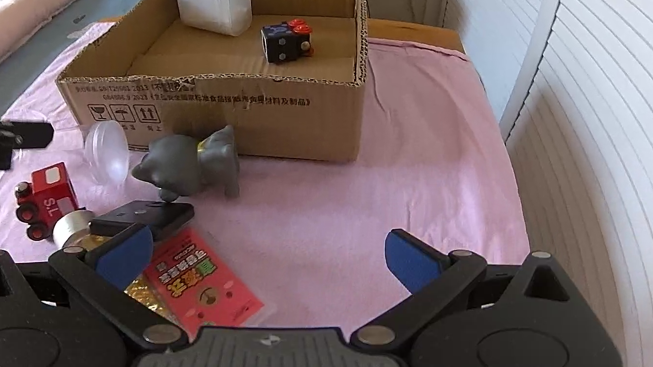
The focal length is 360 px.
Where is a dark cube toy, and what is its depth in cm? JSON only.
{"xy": [286, 41], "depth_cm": 33.7}
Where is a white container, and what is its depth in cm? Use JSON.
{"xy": [213, 3], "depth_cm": 38.7}
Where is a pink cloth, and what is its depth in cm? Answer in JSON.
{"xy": [305, 232], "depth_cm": 24.0}
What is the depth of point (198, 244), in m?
0.226
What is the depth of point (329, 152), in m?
0.268
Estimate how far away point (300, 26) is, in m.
0.349
